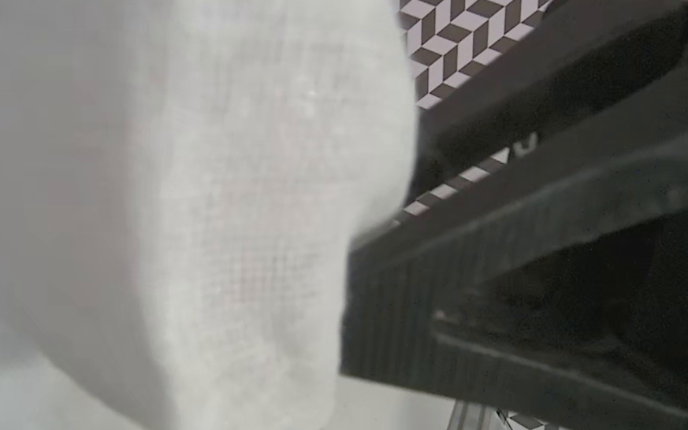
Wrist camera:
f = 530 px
Input: Distance of point (169, 68) relative to point (251, 279)?
A: 2.3 centimetres B: 3.3 centimetres
Output: A: 2.3 centimetres
Input: Give me the range from the camera to point (210, 223).
A: 8.0 centimetres B: 2.3 centimetres C: 3.5 centimetres D: 5.3 centimetres
Output: D: 5.3 centimetres
Input: how far away is point (487, 203) from the camera in this shot
A: 7.0 centimetres B: 4.0 centimetres
Output: A: 7.0 centimetres
